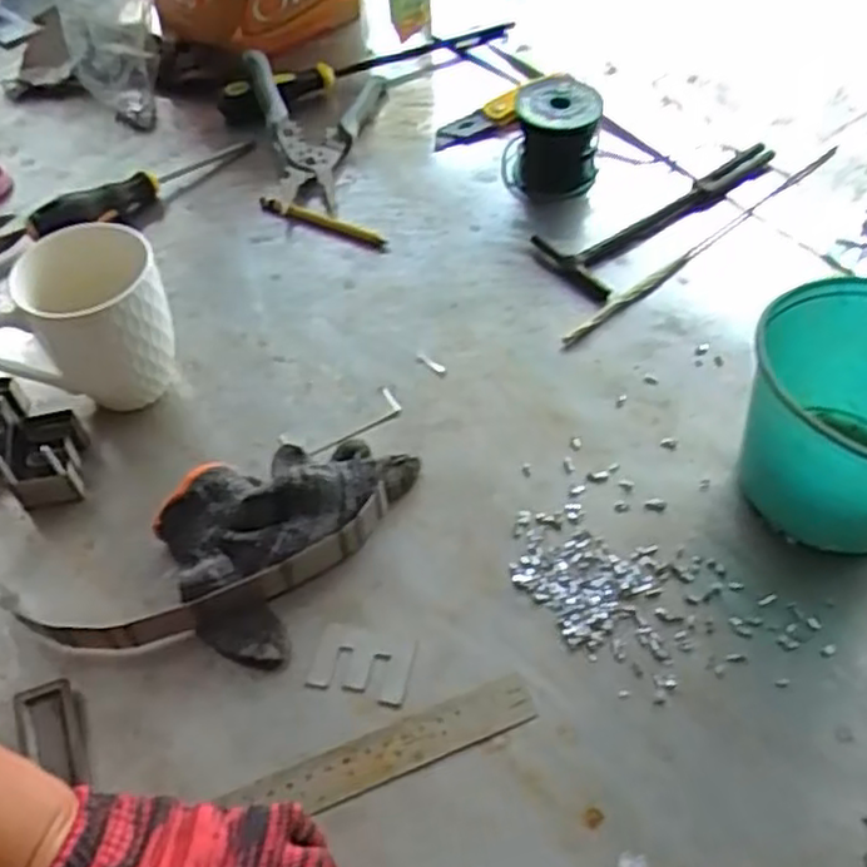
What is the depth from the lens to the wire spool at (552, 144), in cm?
72.1
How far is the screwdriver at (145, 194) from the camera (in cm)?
72.7
